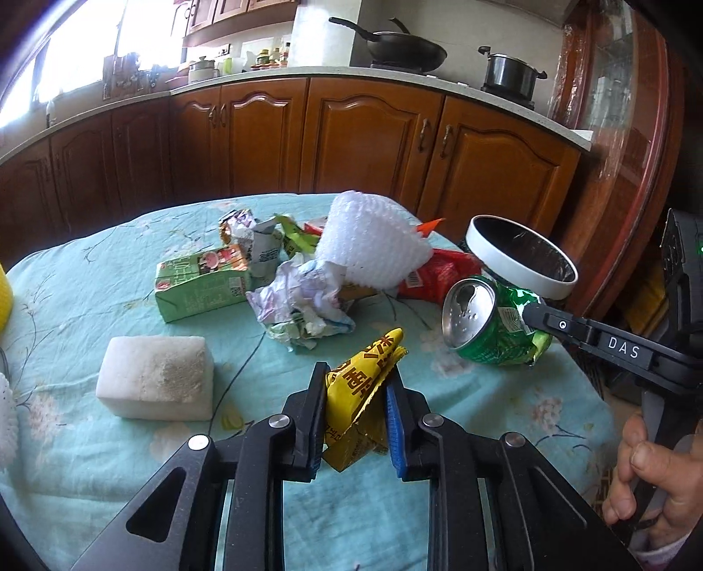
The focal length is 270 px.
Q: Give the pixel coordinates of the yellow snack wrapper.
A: <356, 408>
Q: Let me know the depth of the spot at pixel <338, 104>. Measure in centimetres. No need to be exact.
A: 73
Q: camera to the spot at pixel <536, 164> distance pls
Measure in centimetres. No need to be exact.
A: 61
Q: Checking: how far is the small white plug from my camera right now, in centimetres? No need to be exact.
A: Not in frame
